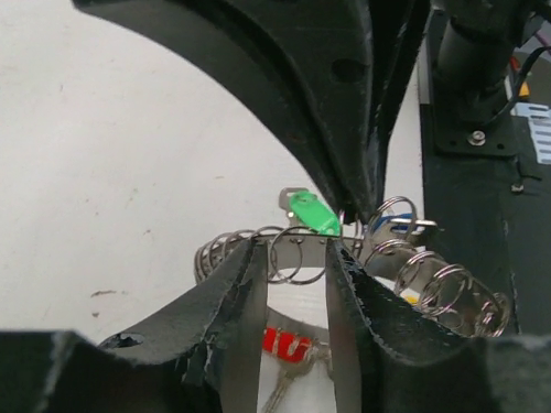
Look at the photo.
1. Between the point at x=15, y=356 and the point at x=424, y=3, which is at greater depth?
The point at x=424, y=3.
2. Estimate the distance from the camera to the point at x=461, y=256.
About 356 mm.
3. Depth reading at the point at x=500, y=17?
About 341 mm.
4. Which is closer: the point at x=488, y=209, the point at x=424, y=79?
The point at x=488, y=209.
